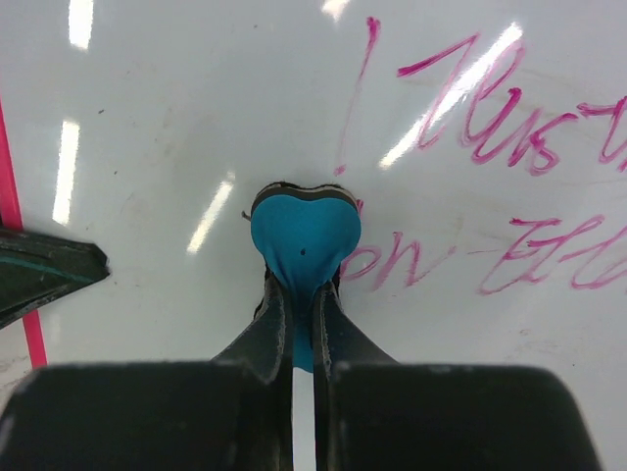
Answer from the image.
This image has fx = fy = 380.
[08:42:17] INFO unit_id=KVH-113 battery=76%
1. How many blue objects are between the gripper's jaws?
There is one blue object between the jaws.
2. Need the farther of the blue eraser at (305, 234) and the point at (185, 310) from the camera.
point at (185, 310)
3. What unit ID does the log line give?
The unit ID is KVH-113.
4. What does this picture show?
A dark gripper is holding a blue object with a dark underside against a glossy white surface with pink handwriting on it.
